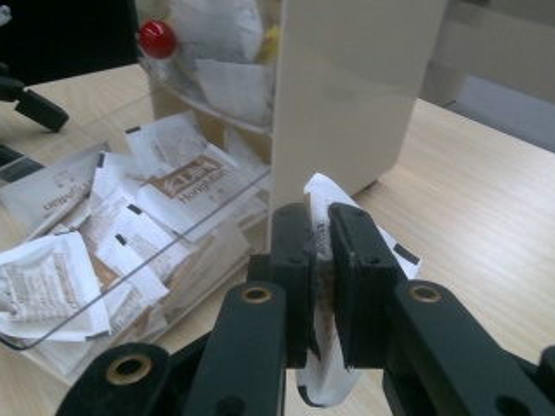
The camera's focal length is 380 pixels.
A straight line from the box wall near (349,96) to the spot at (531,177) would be 252 millimetres long.
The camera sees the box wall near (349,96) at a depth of 214 millimetres.
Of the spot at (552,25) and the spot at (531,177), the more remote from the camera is the spot at (552,25).
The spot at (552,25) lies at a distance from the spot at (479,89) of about 315 millimetres.
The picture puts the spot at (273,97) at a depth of 173 millimetres.
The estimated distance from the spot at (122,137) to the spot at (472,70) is 1418 millimetres.
